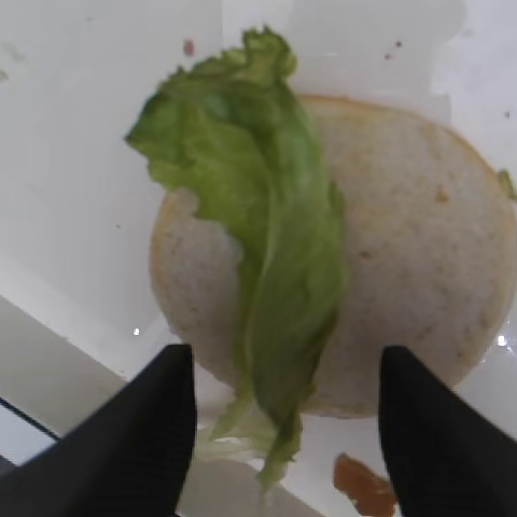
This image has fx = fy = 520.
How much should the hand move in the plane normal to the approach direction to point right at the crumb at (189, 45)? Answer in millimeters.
The gripper should go 24 mm to the left and 72 mm up.

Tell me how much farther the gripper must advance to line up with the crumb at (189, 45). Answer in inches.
1.6 in from the fingertips.

